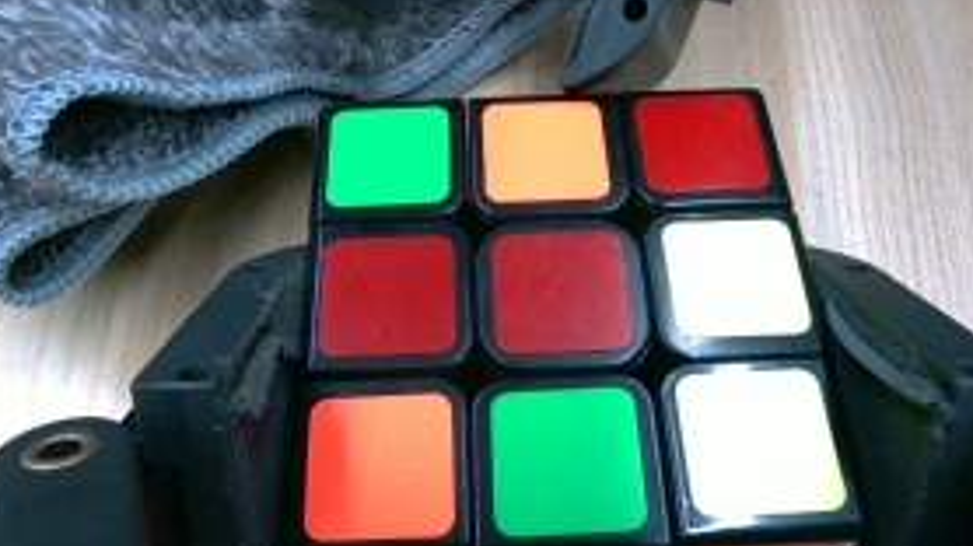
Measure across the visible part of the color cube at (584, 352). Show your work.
Actual size: about 5.0 cm
Edges: (305, 366), (815, 342)
Apparent size = sqrt((815 - 305)^2 + (366 - 342)^2) = 511 px
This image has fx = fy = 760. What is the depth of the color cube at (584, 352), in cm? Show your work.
Depth = focal length * actual size / apparent size = 760 * 5.0 / 511 = 7.4 cm
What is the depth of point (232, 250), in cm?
15.5
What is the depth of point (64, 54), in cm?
11.9
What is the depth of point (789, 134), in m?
0.162
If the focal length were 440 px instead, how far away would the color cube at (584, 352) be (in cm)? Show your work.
Depth = focal length * actual size / apparent size = 440 * 5.0 / 511 = 4.3 cm
